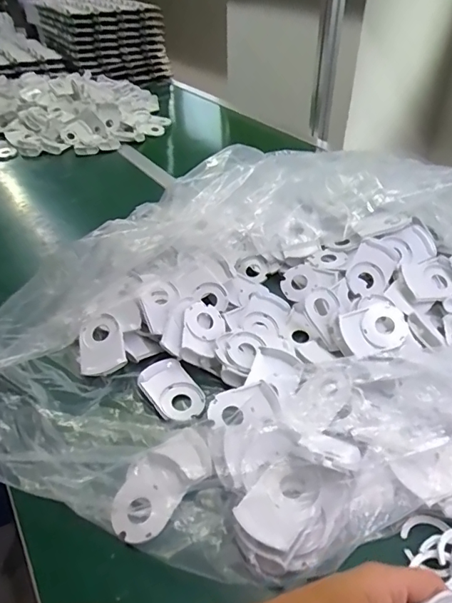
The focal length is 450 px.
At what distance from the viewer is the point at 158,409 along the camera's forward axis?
1.712 feet

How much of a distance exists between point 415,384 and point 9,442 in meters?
0.432

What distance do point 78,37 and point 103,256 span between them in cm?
136.0

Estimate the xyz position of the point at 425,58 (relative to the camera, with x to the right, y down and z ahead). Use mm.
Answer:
(699, -852, 1575)

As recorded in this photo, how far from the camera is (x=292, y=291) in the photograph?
648 mm

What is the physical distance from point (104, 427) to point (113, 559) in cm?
13.0

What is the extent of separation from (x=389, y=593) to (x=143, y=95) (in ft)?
5.025

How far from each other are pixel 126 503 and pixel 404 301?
0.421 meters

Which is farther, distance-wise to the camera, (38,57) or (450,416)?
(38,57)

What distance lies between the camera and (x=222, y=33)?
1850 millimetres

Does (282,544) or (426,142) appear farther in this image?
(426,142)

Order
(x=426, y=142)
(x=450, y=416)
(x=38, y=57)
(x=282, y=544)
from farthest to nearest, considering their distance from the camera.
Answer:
1. (x=426, y=142)
2. (x=38, y=57)
3. (x=450, y=416)
4. (x=282, y=544)

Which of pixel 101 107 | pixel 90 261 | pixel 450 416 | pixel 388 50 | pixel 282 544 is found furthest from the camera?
pixel 388 50

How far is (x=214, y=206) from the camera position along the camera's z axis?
0.613 m

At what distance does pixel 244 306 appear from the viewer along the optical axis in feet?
2.065

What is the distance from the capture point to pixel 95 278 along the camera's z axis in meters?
0.636

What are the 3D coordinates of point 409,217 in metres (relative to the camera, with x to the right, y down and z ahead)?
(0.269, -0.124, 0.658)

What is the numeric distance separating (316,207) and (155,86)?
1315 mm

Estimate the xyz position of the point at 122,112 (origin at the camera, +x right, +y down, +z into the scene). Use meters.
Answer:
(-0.294, -0.537, 1.273)

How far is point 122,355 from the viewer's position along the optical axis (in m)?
0.556

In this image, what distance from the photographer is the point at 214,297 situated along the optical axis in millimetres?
628

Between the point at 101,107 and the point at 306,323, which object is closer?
the point at 306,323

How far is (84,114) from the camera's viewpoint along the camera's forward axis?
1.280m
